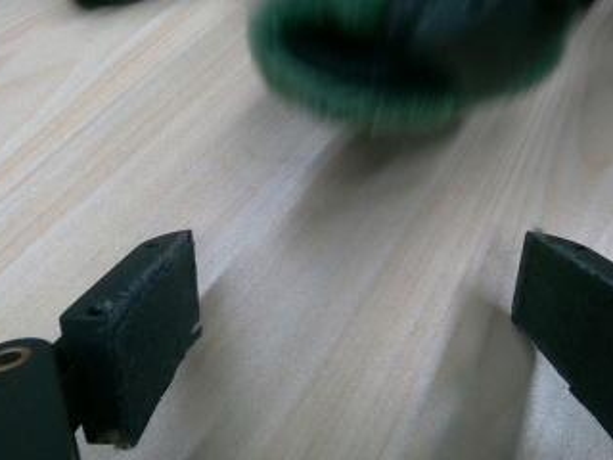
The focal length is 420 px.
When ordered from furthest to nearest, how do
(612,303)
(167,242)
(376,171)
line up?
(376,171)
(167,242)
(612,303)

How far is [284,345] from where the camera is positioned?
0.330 feet

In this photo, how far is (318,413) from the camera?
93 millimetres

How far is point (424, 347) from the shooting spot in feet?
0.326

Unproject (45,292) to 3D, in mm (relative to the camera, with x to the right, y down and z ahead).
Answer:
(-67, 16, 109)

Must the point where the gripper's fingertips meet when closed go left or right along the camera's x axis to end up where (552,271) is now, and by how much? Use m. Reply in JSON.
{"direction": "right", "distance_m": 0.032}

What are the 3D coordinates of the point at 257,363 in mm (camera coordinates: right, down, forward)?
(-11, 32, 99)

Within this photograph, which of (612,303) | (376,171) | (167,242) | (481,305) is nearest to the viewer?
(612,303)

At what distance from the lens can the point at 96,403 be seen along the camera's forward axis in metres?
0.063

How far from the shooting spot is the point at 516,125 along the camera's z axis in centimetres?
13.1

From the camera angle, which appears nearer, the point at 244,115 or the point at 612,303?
the point at 612,303

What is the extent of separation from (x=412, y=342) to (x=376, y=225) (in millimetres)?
33

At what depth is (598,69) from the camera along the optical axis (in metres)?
0.143

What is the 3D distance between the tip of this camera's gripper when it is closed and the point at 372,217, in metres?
0.013

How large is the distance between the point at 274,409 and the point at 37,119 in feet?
0.390

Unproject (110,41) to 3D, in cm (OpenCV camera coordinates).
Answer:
(-7.2, -7.0, 15.5)

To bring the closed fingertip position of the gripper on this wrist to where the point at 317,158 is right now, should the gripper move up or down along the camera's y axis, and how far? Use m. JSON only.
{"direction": "up", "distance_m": 0.029}

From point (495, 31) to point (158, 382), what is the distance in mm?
82

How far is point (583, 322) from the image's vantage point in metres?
0.066

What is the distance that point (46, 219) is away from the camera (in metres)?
0.119

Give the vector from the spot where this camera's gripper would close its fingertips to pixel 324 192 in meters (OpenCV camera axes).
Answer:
(-0.008, -0.018, 0.008)

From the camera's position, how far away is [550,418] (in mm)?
91

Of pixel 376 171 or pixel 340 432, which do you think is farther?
pixel 376 171

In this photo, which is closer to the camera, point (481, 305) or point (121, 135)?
point (481, 305)

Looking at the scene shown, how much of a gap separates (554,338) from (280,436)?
0.196 feet

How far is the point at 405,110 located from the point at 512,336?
0.063 metres

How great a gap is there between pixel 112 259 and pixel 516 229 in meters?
0.111
